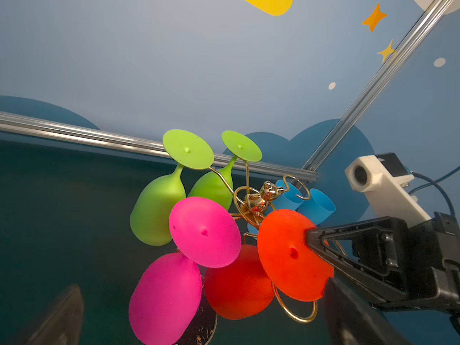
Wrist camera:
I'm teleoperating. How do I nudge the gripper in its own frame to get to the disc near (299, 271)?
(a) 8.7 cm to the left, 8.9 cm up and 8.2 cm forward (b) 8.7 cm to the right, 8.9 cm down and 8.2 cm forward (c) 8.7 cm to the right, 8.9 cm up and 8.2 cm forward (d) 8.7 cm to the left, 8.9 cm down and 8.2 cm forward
(b)
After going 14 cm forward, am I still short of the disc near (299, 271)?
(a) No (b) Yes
(a)
